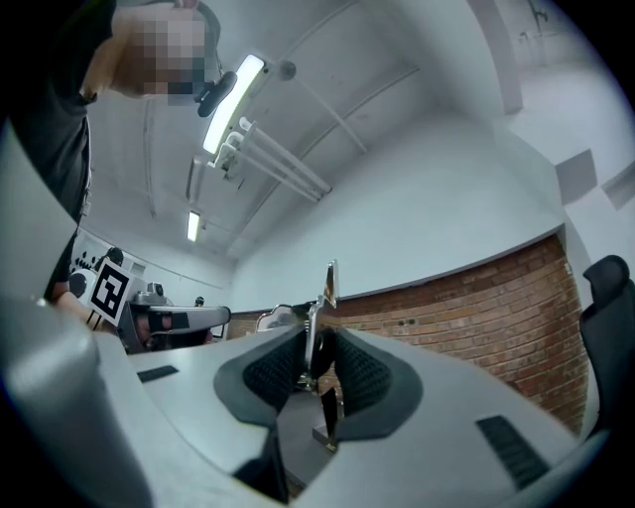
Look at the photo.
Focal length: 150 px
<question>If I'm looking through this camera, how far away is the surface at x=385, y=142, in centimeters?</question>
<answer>138.7 centimeters.</answer>
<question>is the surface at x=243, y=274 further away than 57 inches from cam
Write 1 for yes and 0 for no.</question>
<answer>1</answer>
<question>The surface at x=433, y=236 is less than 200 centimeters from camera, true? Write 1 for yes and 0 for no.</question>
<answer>1</answer>
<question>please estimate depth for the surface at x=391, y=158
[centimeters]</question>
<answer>124.6 centimeters.</answer>
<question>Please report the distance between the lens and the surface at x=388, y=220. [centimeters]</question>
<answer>106.1 centimeters.</answer>
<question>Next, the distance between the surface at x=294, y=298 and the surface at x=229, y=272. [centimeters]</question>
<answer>366.3 centimeters.</answer>
